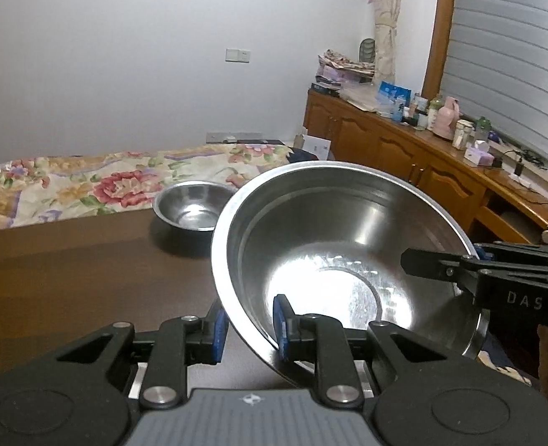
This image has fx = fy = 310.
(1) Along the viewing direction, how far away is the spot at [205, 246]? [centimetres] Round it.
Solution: Around 41 cm.
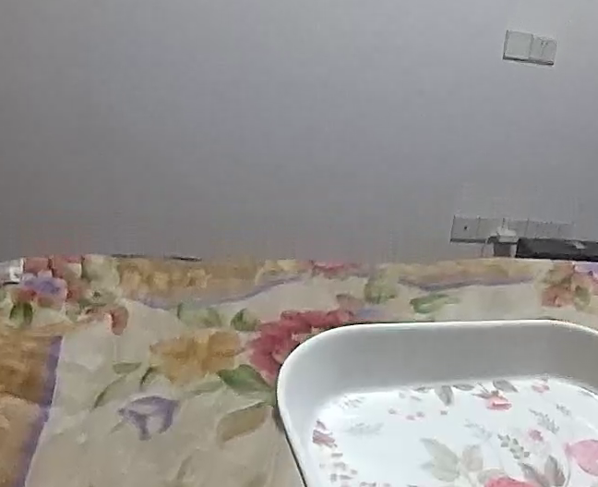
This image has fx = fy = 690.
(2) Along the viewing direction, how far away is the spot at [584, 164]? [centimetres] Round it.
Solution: Around 212 cm.
